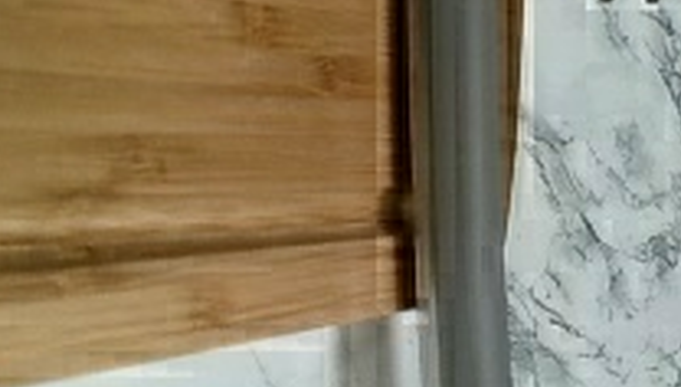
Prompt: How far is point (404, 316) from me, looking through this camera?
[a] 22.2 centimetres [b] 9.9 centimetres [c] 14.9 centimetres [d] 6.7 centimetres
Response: a

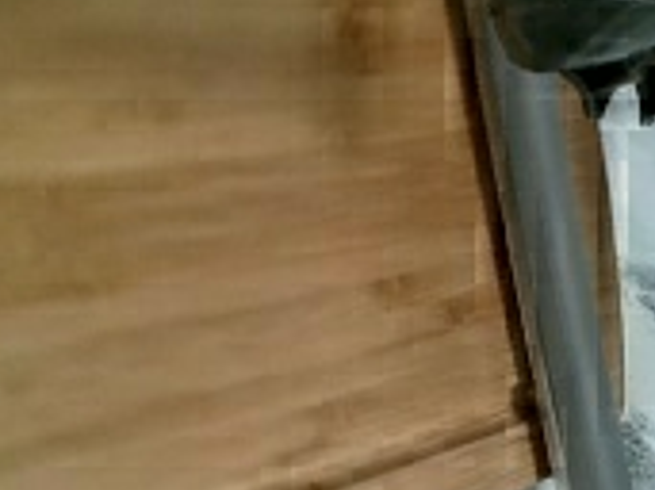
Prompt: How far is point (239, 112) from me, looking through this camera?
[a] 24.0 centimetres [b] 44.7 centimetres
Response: a

